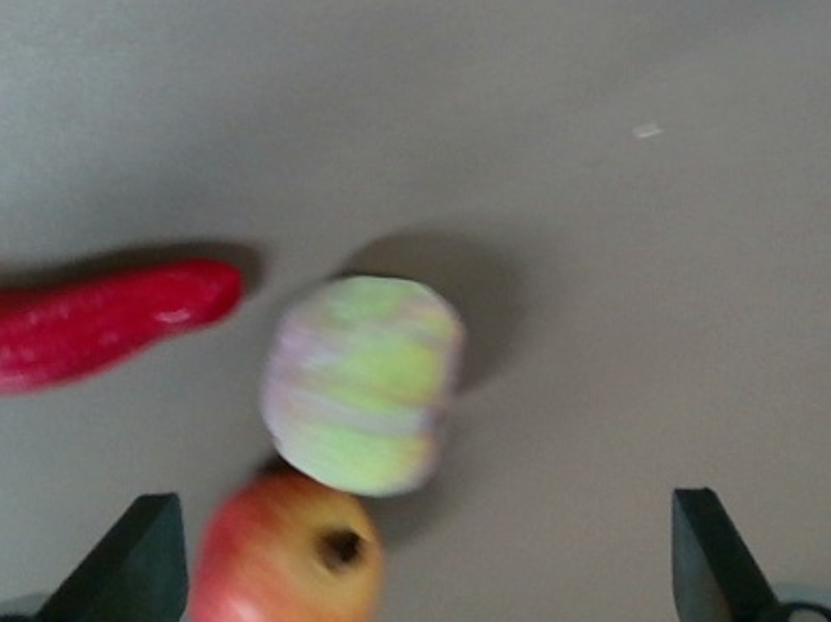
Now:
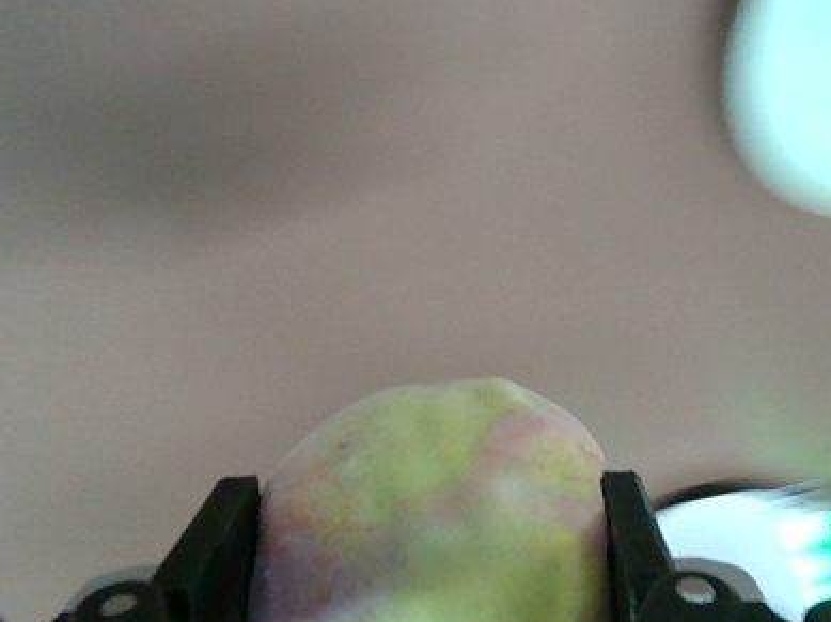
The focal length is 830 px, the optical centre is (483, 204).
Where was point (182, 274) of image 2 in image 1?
out of view
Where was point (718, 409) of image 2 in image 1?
out of view
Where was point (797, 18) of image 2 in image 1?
out of view
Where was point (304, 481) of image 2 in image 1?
moved
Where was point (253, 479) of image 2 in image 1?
on the gripper
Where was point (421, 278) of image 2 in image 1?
out of view
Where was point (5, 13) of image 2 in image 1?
out of view
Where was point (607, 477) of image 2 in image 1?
on the gripper
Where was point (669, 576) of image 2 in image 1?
on the gripper
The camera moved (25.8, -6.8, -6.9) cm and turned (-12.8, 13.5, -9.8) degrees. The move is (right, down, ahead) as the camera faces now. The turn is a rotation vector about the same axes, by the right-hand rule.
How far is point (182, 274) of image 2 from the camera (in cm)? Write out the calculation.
Same point in image 1: out of view, so can't triangulate
Estimated depth ~ 43.2 cm
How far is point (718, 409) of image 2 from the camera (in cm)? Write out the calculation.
Same point in image 1: out of view, so can't triangulate
Estimated depth ~ 57.0 cm
